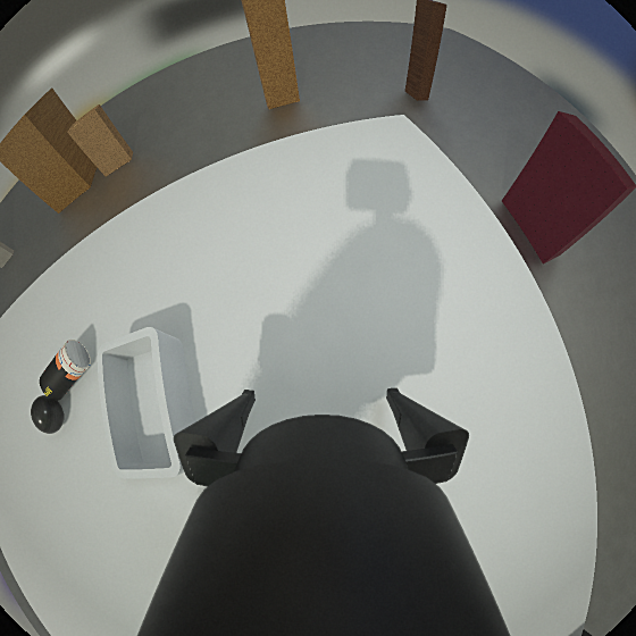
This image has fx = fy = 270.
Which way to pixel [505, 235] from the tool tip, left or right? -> right
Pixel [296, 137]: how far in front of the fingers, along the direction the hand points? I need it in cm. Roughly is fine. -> 14 cm
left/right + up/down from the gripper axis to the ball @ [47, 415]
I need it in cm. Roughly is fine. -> 26 cm to the left and 4 cm down
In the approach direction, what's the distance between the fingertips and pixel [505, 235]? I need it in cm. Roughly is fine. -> 7 cm
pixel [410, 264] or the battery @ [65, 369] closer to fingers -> pixel [410, 264]
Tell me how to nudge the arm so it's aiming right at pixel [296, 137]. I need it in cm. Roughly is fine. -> 3 cm to the left and 22 cm up
